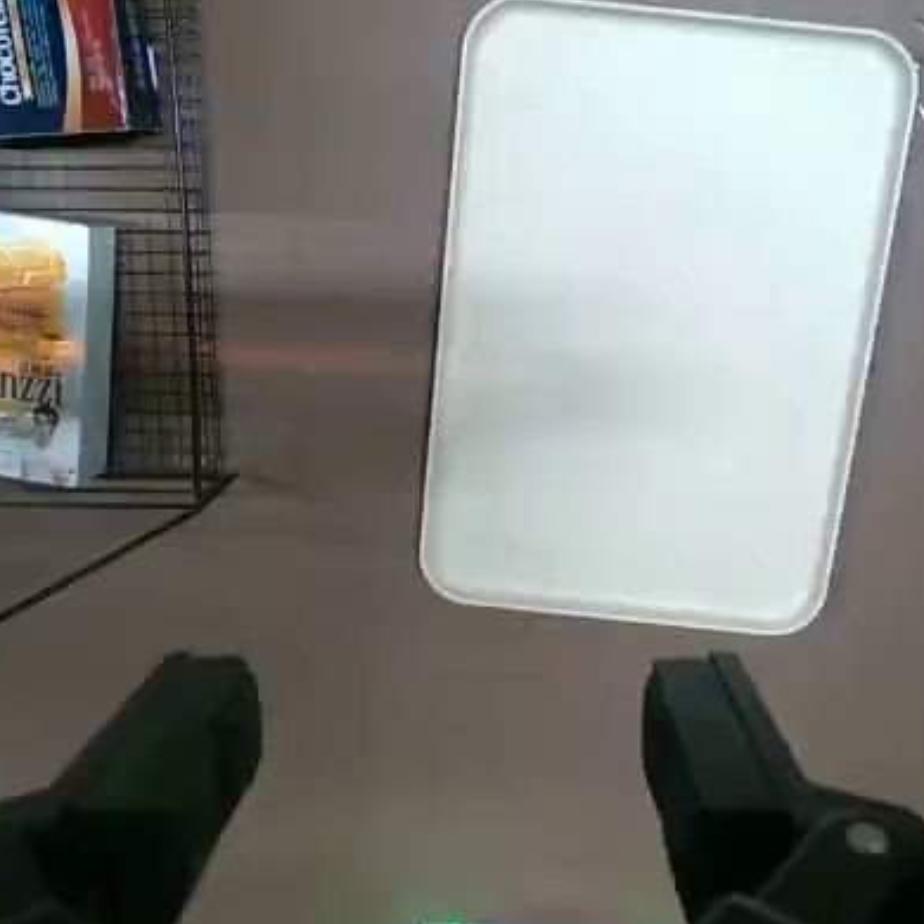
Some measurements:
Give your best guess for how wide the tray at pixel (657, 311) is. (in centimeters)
27.0cm, roughly.

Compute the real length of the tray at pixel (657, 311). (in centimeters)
Around 38.2cm long.

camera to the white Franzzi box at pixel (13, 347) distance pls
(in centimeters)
Close to 53.2cm.

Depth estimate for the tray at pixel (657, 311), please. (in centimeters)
Approximately 56.7cm.

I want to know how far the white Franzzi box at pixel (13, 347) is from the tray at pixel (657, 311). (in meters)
I get 0.383m.

